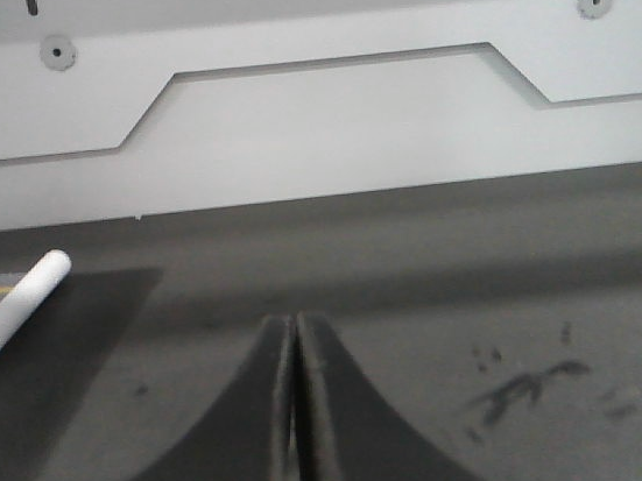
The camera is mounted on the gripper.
Q: Can you estimate how far the point at column 150, row 283 is from the point at column 48, row 75? Answer in inches.
A: 15.8 inches
Q: Need to know if the point at column 159, row 257 is further from the camera than the point at column 531, row 417.
A: yes
Q: By how much does the camera's distance to the point at column 48, row 75 exceed its distance to the point at column 489, row 439? Answer in inches.
A: 17.1 inches
Q: Give me the depth of the point at column 246, row 232. Answer in inches.
A: 34.4 inches
Q: the depth at the point at column 150, row 283? Answer in inches.
A: 28.5 inches
Q: Need depth of the point at column 298, row 179 from the camera. Answer in inches.
A: 39.3 inches
